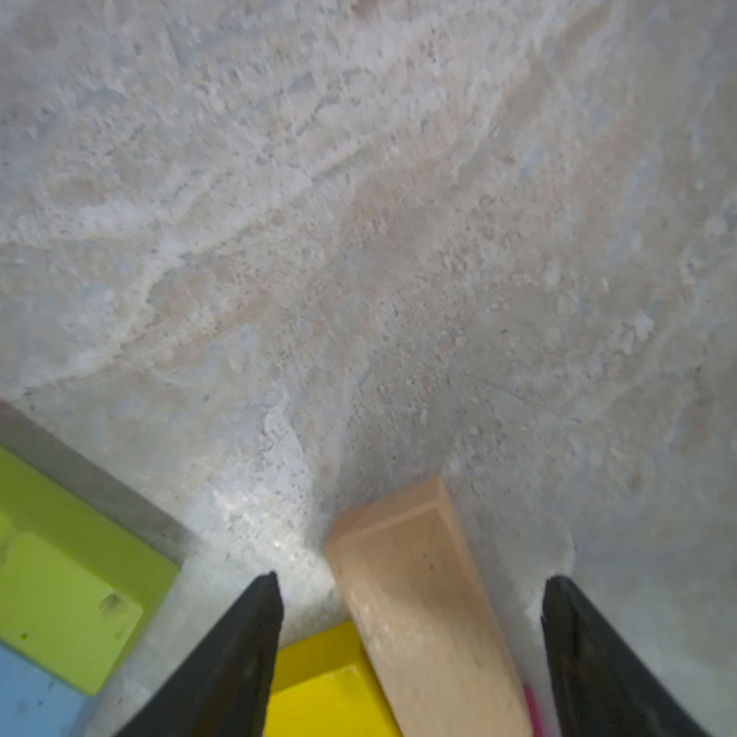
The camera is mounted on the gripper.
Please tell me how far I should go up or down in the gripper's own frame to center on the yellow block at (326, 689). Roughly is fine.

1 inch down

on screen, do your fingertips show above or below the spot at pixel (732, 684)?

Above

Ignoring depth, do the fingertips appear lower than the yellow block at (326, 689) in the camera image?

No

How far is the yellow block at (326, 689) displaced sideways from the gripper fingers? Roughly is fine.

1 inch left

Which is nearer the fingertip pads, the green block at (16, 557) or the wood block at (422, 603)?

The wood block

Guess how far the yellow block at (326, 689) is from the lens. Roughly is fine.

Around 4 inches

